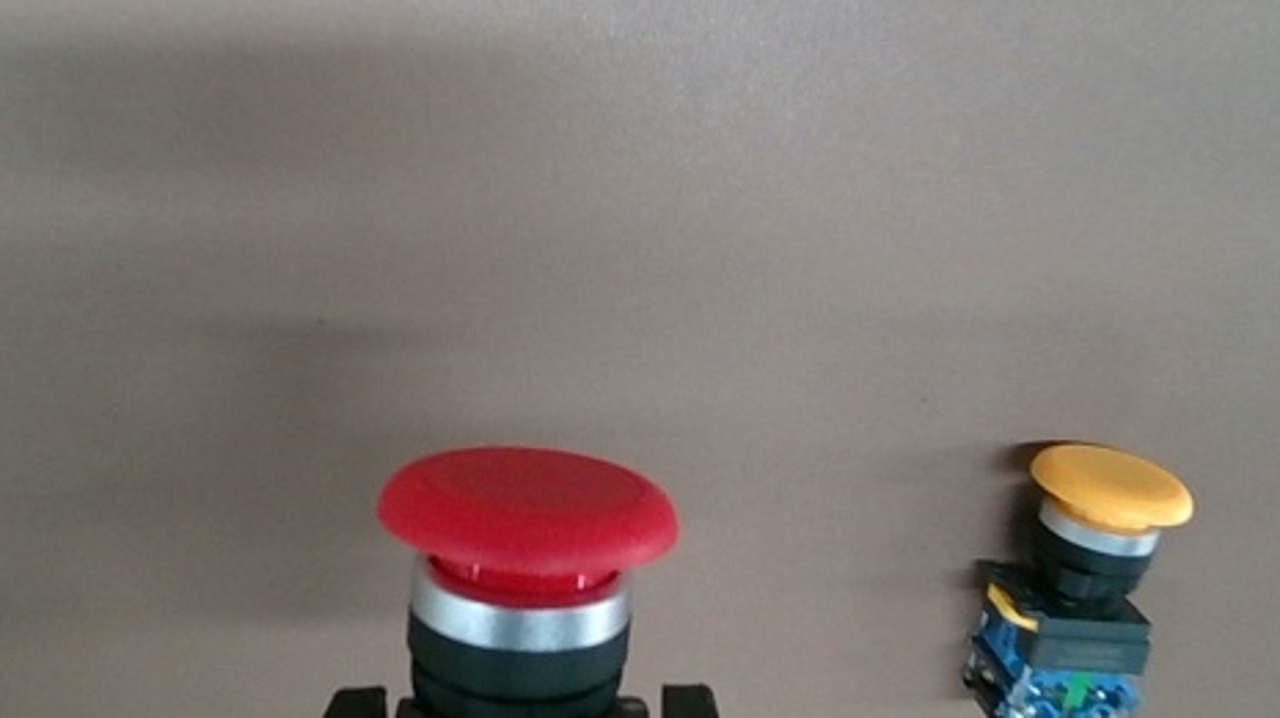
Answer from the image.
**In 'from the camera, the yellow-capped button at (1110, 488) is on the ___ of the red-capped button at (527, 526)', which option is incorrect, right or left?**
left

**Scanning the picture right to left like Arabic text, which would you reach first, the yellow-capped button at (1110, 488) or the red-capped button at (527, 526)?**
the yellow-capped button

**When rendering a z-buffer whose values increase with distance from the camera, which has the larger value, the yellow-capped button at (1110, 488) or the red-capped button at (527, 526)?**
the yellow-capped button

